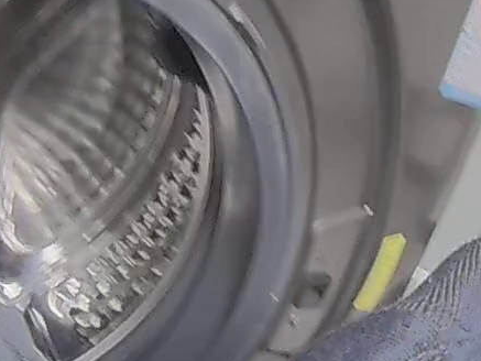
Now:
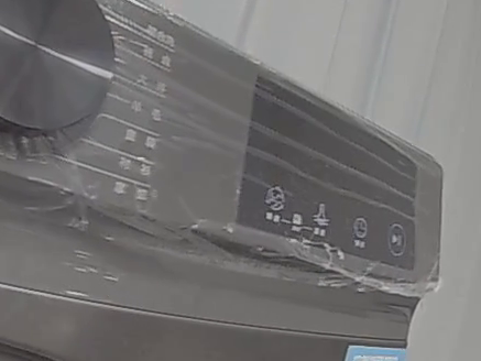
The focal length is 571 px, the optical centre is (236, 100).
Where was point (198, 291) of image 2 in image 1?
out of view
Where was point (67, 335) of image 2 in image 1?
out of view
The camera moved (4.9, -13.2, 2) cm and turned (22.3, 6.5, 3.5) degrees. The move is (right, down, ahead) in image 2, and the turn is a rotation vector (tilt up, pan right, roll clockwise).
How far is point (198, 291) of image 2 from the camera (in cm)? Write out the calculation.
In image 1: out of view, so can't triangulate
Depth by eye ≈ 24.1 cm
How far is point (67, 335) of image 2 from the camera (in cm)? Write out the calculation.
In image 1: out of view, so can't triangulate
Depth by eye ≈ 20.4 cm
